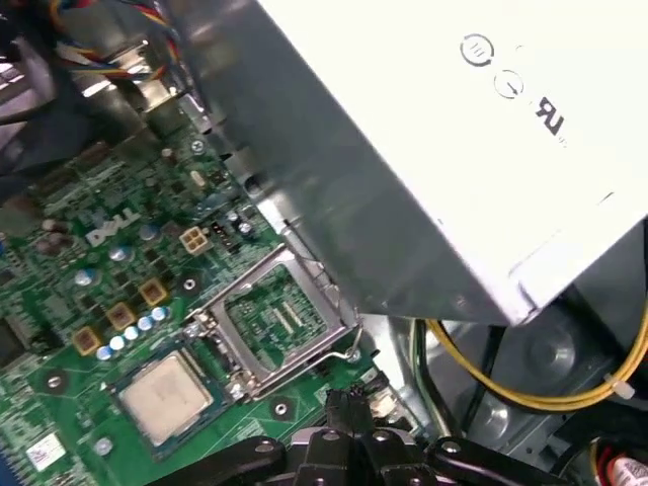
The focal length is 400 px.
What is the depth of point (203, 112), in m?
0.22
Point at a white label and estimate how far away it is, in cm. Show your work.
Position in the image: (48, 451)
Edge pixels: (38, 441), (53, 463)
Span in pixels = sqrt((53 - 38)^2 + (463 - 441)^2) = 27 px
Physical span: about 1.2 cm
Distance from the camera = focal length * physical span / span in pixels = 400 * 1.2 / 27 = 17.8 cm
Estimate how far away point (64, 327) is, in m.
0.19
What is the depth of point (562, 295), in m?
0.22
